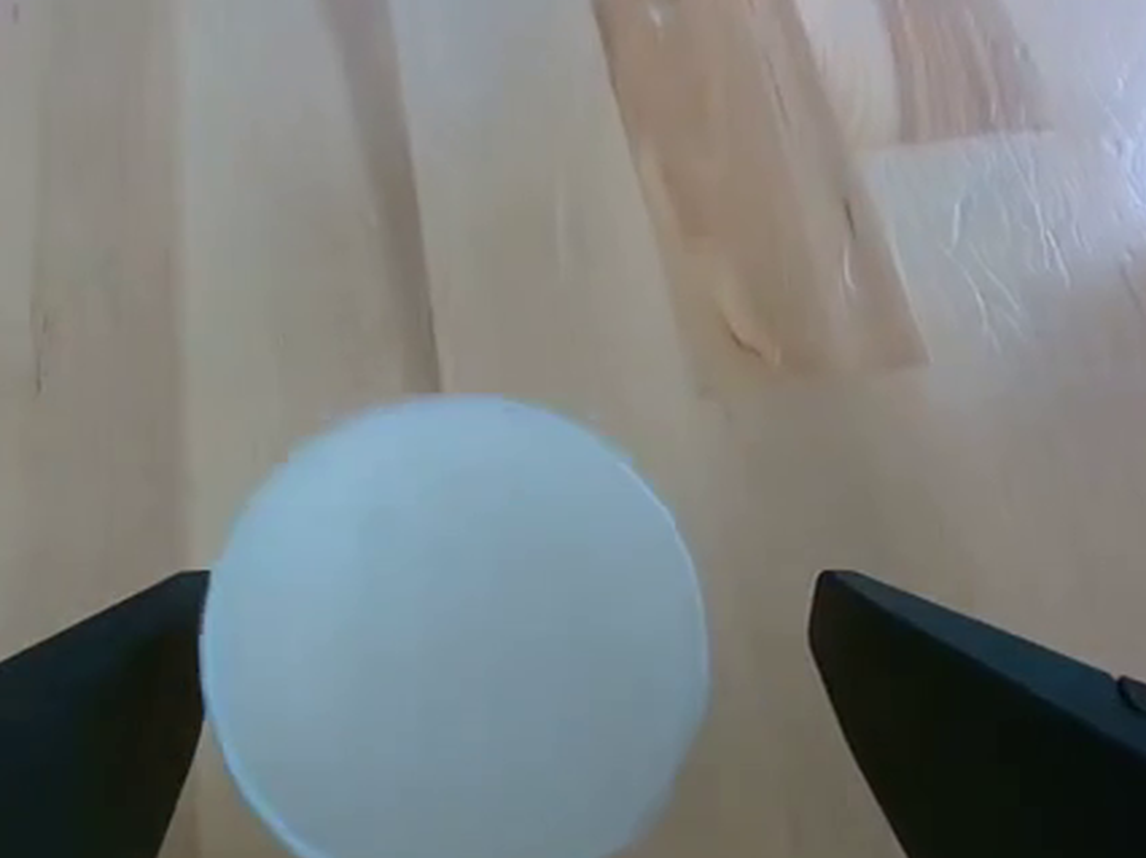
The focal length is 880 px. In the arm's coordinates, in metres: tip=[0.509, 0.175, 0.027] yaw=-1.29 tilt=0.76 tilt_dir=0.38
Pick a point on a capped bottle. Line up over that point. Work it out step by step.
Capped bottle: pixel (453, 649)
Where the gripper would land: (538, 620)
Offset right in the picture ≈ -0.008 m
Offset up in the picture ≈ -0.009 m
Picture right, in the arm's axes = (cos(yaw), sin(yaw)) = (cos(-1.29), sin(-1.29)) = (0.277, -0.961)
Picture up, in the arm's axes = (-sin(yaw), cos(yaw)) = (0.961, 0.277)
Move = offset right · picture right + offset up · picture up = -0.008 · (0.277, -0.961) + (-0.009) · (0.961, 0.277) = (-0.011, 0.005) m
Target = tip + move = (0.509, 0.175) + (-0.011, 0.005) = (0.498, 0.180) m
Distance to move = √((-0.011)² + 0.005²) = 0.012 m
Already lined up (within 0.02 m)? 0.012 < 0.02, so yes
